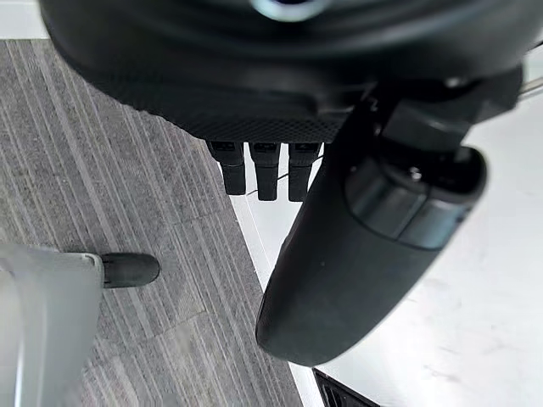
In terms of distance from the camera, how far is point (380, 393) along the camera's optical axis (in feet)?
1.32

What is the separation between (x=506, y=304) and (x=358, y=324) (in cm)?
24.1

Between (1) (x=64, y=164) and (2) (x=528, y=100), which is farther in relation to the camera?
(1) (x=64, y=164)

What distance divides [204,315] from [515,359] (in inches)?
21.99

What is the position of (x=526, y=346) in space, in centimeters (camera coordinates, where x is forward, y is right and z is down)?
(21.6, 21.3, 11.4)

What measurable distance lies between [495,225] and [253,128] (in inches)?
9.18

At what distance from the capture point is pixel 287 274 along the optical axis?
66 millimetres

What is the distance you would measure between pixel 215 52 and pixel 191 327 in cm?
64.6

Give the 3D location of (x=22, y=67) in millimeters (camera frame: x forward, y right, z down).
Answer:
(492, -525, -300)

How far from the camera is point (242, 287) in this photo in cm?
65.9

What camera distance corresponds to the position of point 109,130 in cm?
56.1

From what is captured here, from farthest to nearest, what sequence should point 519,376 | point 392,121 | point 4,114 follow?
point 4,114, point 519,376, point 392,121

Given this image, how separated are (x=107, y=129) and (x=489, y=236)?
69.4cm

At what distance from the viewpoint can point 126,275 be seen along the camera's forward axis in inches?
20.90

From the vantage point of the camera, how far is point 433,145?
4.5 centimetres

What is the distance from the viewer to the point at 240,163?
0.459 ft

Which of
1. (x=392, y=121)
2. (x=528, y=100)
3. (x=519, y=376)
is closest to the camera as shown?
(x=392, y=121)

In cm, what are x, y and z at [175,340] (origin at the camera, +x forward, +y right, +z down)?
(56.6, -24.1, 27.8)

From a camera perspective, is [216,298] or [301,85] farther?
[216,298]

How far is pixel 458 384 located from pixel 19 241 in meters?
0.73

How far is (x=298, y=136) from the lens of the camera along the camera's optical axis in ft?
0.26

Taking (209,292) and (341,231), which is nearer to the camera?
(341,231)

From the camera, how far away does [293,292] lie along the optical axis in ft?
0.21
